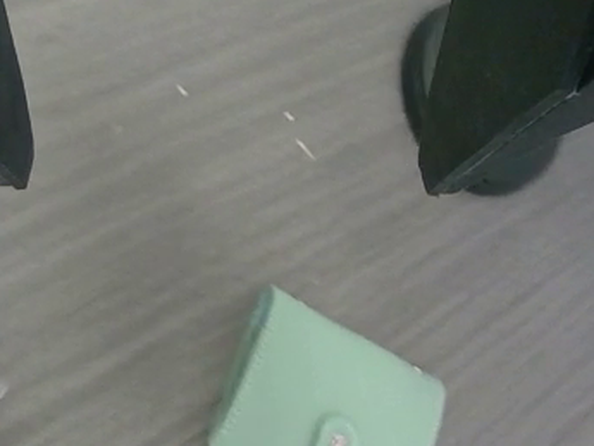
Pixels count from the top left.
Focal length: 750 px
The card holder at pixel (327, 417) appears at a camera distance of 32.2 centimeters.
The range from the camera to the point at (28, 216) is 28.5 centimeters.
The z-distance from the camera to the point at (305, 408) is 31.7 centimeters.
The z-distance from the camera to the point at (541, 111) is 10.3 centimeters.
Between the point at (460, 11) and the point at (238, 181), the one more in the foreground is the point at (460, 11).
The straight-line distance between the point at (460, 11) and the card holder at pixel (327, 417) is 22.5 centimeters.
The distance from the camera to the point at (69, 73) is 30.5 centimeters.
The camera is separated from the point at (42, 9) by 30.4 centimeters.
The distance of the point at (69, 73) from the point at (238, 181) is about 8.8 centimeters.
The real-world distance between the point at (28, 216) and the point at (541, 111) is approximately 22.9 centimeters.
